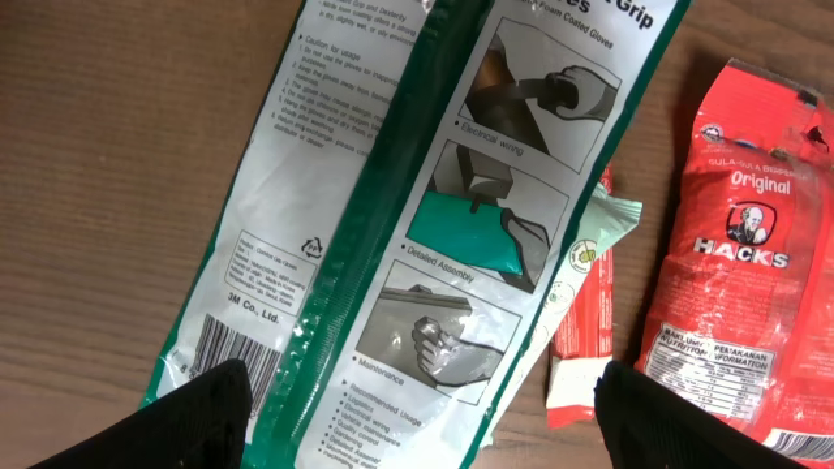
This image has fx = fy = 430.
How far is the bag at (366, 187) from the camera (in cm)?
16.2
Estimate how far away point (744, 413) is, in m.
0.17
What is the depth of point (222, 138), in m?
0.18
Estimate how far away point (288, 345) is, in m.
0.16
